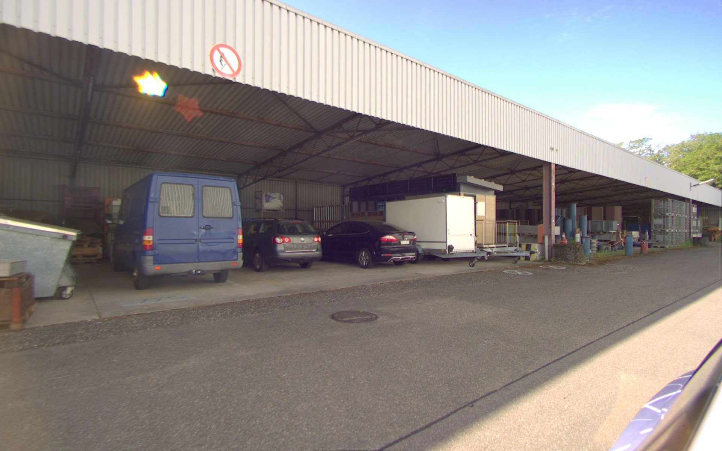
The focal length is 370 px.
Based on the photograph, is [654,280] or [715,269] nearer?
[654,280]

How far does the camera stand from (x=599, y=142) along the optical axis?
18.0m

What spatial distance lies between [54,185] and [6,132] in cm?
356

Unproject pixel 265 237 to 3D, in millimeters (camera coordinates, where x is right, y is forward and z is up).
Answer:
(-2506, 10317, -443)

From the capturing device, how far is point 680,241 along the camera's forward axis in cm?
2812

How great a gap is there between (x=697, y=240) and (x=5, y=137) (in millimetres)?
45156

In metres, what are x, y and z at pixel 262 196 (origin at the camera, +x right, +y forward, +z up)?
(-4.46, 17.76, 1.13)

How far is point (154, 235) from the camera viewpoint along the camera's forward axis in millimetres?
6945

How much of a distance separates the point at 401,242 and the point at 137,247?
23.2 feet

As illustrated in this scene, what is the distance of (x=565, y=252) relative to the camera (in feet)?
46.8

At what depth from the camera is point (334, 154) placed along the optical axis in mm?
18761

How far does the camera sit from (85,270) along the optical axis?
10.5 meters

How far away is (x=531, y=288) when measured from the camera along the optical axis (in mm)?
8375

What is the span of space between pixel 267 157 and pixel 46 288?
13008mm

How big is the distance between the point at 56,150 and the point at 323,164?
11840mm

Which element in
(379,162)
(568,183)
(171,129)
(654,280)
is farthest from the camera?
(568,183)

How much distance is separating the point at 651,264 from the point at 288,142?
598 inches

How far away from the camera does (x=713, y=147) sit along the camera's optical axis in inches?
2302

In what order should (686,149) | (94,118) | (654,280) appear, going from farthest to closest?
(686,149)
(94,118)
(654,280)

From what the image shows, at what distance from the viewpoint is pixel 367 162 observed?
20890mm

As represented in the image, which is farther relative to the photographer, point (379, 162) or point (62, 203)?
point (379, 162)

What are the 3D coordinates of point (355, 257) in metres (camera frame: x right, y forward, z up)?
(-0.01, 12.10, -1.14)

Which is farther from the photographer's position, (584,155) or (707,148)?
(707,148)
